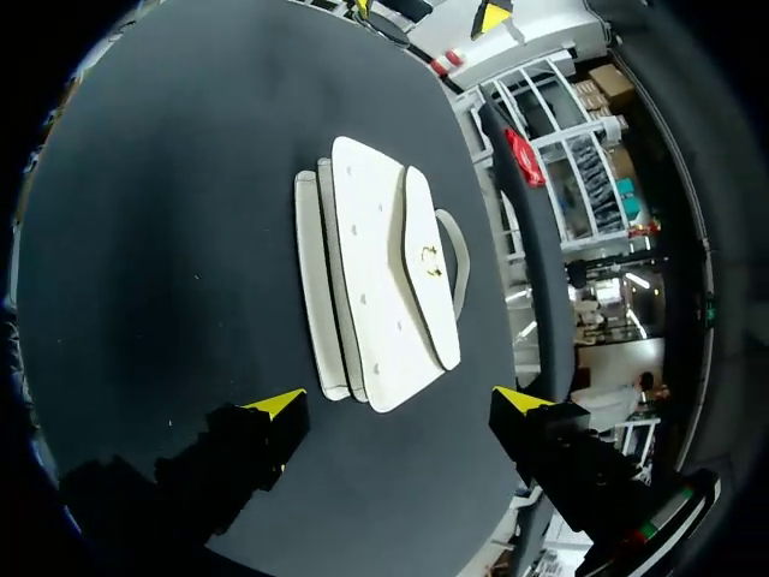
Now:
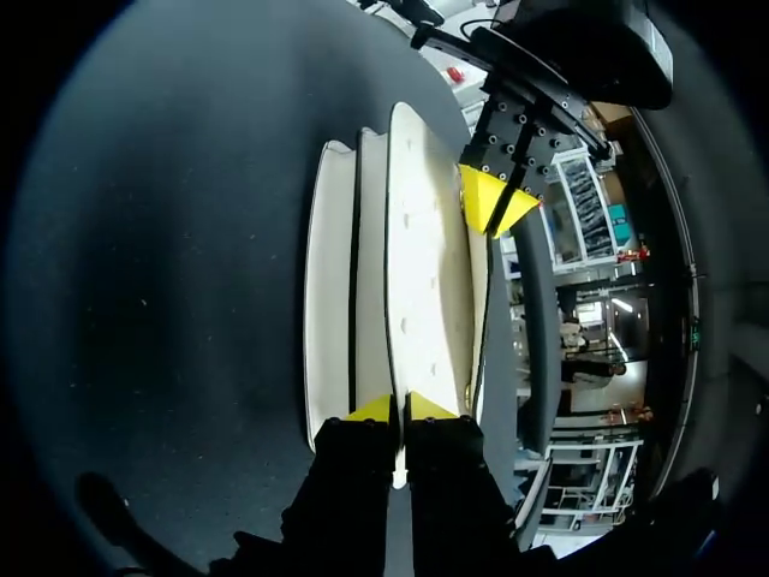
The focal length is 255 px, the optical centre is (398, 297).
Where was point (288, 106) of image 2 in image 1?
[279, 136]
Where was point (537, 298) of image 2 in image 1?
[542, 276]
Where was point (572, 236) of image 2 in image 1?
[583, 212]
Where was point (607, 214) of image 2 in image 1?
[615, 189]
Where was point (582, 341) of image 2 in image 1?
[600, 319]
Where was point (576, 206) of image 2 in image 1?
[584, 182]
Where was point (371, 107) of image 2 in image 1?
[351, 120]
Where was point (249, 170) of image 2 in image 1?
[256, 192]
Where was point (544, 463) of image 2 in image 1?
hidden
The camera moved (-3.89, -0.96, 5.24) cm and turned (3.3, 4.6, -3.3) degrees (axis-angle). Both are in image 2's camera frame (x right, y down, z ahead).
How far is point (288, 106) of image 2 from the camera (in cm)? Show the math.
Match in image 1: (279, 136)
Lens distortion: too large to triangulate
Depth by eye ≈ 13.4 cm
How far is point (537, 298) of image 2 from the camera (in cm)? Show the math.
Match in image 1: (542, 276)
Lens distortion: too large to triangulate
Depth by eye ≈ 84.6 cm
